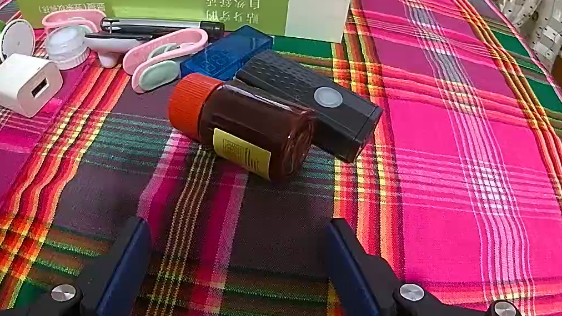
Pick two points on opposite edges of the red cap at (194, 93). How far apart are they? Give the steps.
Real size ~ 2.5 cm
Endpoints: (180, 130), (202, 74)
Size in pixels = sqrt((202 - 180)**2 + (130 - 74)**2) = 60 px
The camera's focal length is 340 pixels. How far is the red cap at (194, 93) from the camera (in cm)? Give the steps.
Depth = focal length * real size / size in pixels = 340 * 2.5 / 60 = 14.2 cm
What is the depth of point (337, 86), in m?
0.147
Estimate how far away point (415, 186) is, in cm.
13.6
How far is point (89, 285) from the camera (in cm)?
7.6
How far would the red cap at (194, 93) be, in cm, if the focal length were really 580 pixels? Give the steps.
Depth = focal length * real size / size in pixels = 580 * 2.5 / 60 = 24.2 cm
